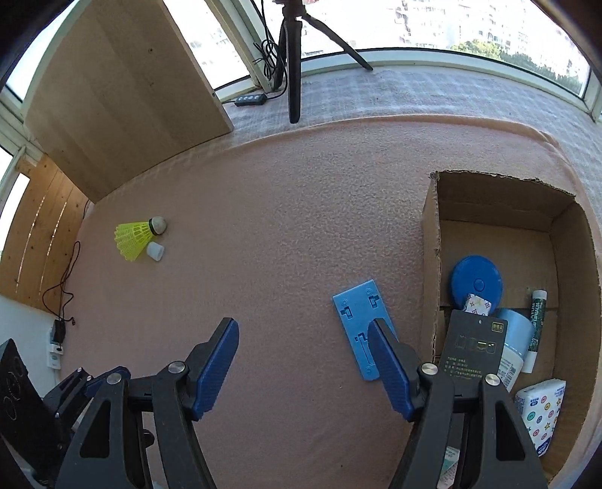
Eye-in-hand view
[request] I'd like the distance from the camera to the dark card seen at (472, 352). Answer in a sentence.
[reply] In camera coordinates, the dark card seen at (472, 352) has a depth of 102 mm.
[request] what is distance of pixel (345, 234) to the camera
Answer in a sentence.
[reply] Pixel (345, 234) sits 188 mm from the camera.
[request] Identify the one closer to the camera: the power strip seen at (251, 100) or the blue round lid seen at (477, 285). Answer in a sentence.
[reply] Of the power strip seen at (251, 100) and the blue round lid seen at (477, 285), the shallower in depth is the blue round lid.
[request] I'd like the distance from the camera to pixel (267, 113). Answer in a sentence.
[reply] As far as I can tell, pixel (267, 113) is 285 mm from the camera.
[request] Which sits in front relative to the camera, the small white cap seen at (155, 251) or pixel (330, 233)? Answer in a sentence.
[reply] Of the small white cap seen at (155, 251) and pixel (330, 233), the one in front from the camera's view is pixel (330, 233).
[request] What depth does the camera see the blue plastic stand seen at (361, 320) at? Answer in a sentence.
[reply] The blue plastic stand seen at (361, 320) has a depth from the camera of 159 mm.
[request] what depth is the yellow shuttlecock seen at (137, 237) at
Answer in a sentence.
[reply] The estimated depth of the yellow shuttlecock seen at (137, 237) from the camera is 255 mm.
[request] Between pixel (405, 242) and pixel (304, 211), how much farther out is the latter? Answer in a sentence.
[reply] The additional distance from the camera to pixel (304, 211), beyond pixel (405, 242), is 37 mm.
